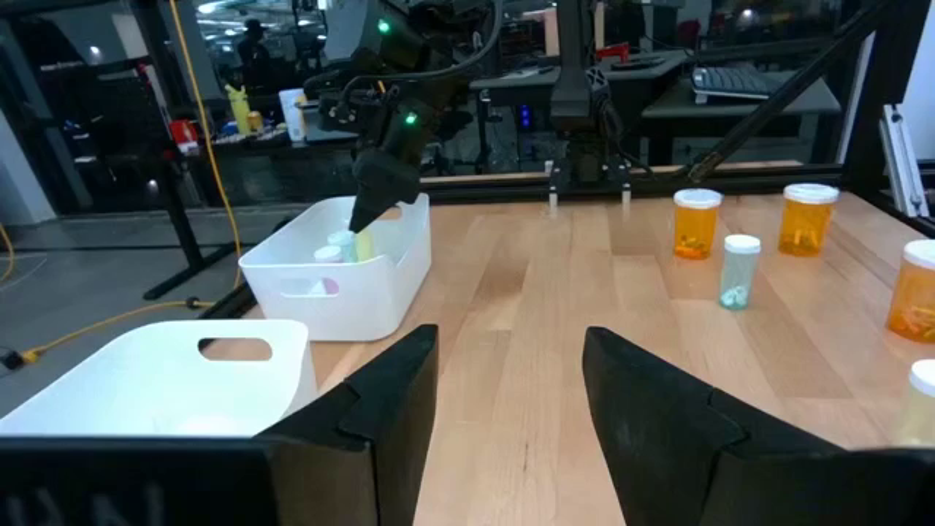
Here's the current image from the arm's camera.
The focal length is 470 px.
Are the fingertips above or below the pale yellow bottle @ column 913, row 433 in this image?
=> In the image, the fingertips are above the pale yellow bottle @ column 913, row 433.
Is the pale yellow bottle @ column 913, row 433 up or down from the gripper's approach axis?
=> You'd move down.
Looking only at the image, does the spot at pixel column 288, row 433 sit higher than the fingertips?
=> No.
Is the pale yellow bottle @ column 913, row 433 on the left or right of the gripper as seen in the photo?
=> Right, judging by the image.
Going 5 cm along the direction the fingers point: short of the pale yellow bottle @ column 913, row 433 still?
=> Yes
